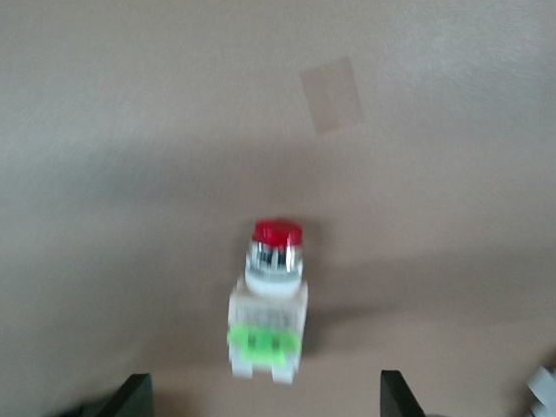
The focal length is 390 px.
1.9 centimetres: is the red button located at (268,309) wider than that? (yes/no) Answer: yes
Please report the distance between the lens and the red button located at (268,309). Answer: 192 millimetres
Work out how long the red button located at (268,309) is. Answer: 82 millimetres
